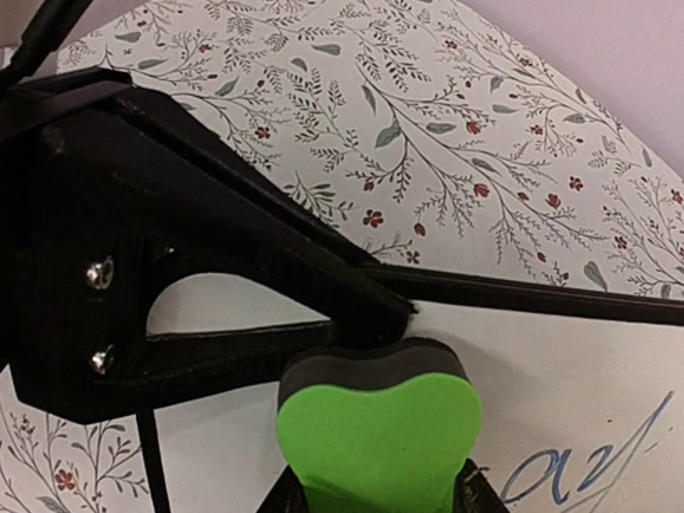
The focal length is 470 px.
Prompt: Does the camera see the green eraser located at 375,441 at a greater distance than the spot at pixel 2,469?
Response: No

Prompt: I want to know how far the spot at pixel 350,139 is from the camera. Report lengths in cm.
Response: I'd estimate 41.6 cm.

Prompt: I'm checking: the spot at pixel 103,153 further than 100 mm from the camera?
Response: No

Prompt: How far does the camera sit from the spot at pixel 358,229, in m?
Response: Approximately 0.378 m.

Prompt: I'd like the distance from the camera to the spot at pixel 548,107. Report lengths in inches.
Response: The camera is 18.4 in from the spot at pixel 548,107.

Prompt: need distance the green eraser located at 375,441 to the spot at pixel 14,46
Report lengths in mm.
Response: Somewhere around 104 mm.

